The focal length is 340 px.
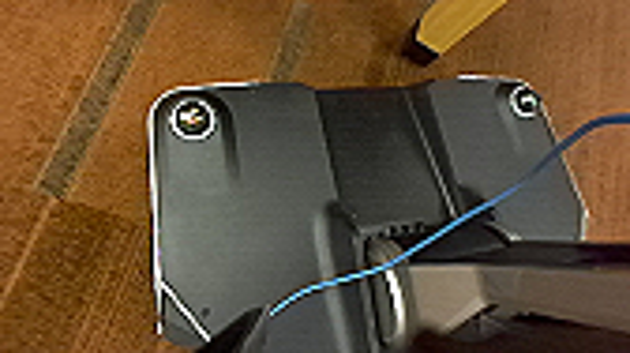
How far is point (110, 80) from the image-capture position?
27.48 inches

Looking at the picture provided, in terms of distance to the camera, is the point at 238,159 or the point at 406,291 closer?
the point at 406,291

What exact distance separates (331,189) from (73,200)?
20.38 inches

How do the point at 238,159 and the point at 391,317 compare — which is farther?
the point at 238,159

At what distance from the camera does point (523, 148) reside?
563 millimetres

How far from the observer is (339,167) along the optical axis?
1.619 ft

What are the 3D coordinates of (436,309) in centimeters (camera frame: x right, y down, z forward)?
(11.4, 12.5, 31.9)

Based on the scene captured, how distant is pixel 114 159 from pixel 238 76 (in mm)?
303

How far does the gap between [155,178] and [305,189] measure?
0.605 feet

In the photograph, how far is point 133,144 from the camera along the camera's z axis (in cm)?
67.7

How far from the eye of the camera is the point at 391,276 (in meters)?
0.351

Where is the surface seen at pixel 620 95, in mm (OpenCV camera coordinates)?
(864, -229, 959)

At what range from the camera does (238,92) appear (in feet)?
1.521

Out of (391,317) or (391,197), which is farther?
(391,197)

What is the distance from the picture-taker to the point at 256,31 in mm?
794

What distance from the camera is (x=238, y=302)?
0.402m

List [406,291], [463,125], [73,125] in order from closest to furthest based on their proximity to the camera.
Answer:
[406,291], [463,125], [73,125]

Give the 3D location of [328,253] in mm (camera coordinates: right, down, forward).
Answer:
(17, 96, 427)

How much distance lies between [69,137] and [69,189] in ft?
0.339

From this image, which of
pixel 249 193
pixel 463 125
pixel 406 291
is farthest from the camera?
pixel 463 125

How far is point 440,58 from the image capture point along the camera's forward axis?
2.896 ft

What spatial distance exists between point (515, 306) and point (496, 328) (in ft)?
0.132

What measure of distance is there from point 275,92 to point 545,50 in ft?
2.970
